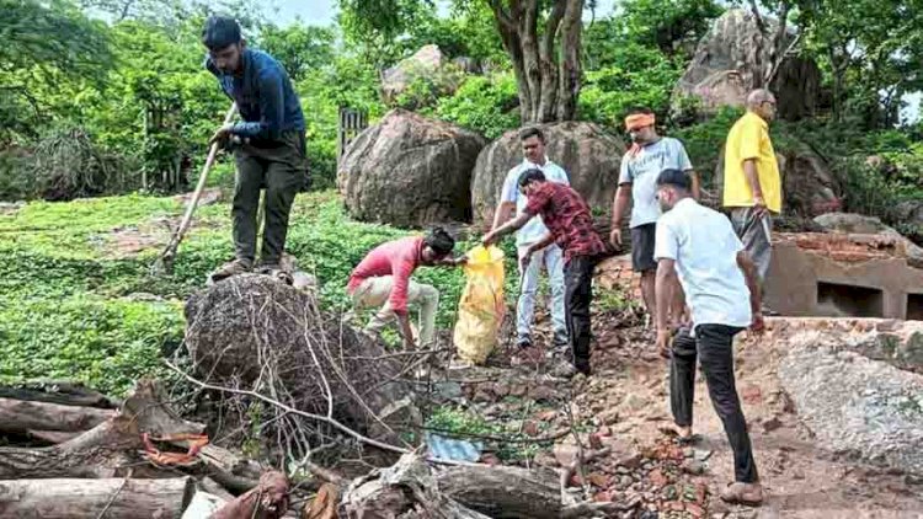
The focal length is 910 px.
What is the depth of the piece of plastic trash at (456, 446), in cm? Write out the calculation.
Opposite edges: (425, 443), (481, 453)
Physical size ≈ 29.2 cm
Apparent size = sqrt((481 - 425)^2 + (453 - 443)^2) = 57 px
Depth = focal length * physical size / apparent size = 910 * 29.2 / 57 = 466.2 cm
